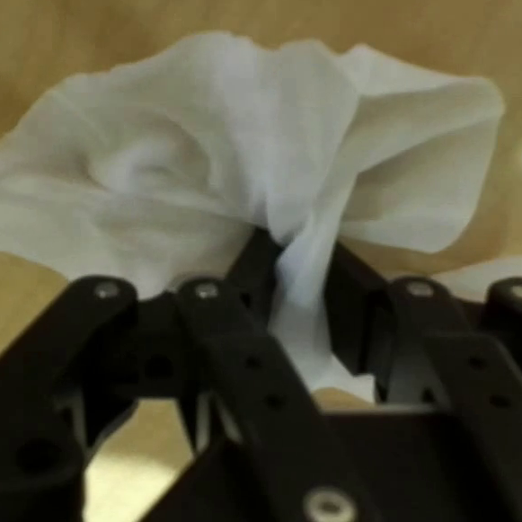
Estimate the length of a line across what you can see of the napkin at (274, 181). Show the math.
Actual span: about 10.1 cm
Edges: (55, 85), (437, 252)
Apparent span = sqrt((437 - 55)^2 + (252 - 85)^2) = 417 px
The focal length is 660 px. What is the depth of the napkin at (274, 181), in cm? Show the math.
Depth = focal length * actual span / apparent span = 660 * 10.1 / 417 = 16.0 cm
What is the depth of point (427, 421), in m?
0.09
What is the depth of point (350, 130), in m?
0.14
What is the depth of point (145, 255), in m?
0.16
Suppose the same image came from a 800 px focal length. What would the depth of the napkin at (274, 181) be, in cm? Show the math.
Depth = focal length * actual span / apparent span = 800 * 10.1 / 417 = 19.4 cm
